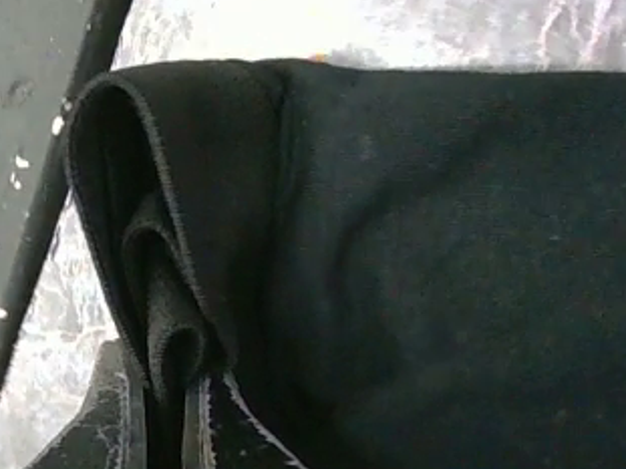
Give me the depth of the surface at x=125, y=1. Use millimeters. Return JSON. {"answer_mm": 157}
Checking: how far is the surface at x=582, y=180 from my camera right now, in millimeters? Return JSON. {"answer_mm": 127}
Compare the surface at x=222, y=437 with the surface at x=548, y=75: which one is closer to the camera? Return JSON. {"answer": "surface at x=222, y=437"}
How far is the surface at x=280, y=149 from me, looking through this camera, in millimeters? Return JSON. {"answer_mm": 140}
